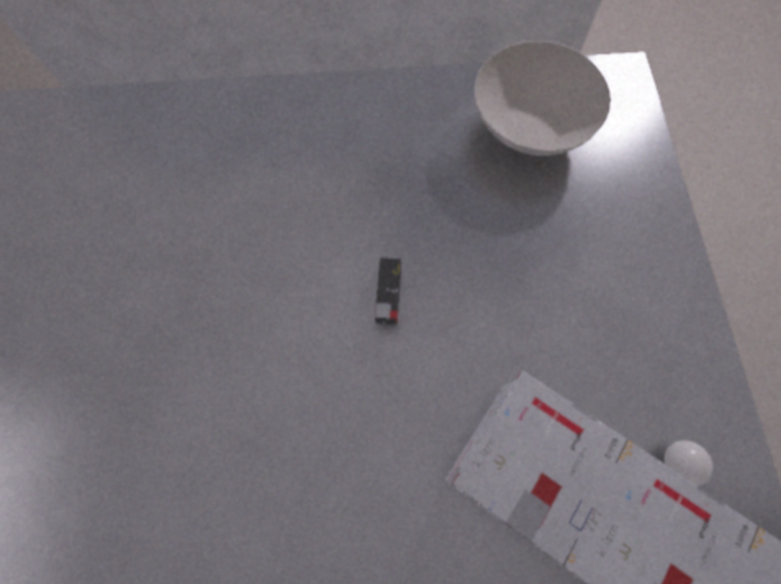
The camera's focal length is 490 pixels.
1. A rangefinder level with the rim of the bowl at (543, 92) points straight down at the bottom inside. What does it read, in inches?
2.2
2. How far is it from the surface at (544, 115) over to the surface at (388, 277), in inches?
11.7
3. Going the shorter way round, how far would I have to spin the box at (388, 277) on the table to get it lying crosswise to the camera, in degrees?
86
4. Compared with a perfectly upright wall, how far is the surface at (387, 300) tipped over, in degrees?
90
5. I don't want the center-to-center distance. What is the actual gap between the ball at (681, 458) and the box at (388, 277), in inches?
11.4
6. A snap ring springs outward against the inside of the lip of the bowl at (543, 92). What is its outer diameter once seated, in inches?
6.1
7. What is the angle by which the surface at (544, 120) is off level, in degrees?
0
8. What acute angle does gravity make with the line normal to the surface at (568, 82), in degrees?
50
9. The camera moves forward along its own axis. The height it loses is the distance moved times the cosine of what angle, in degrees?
19
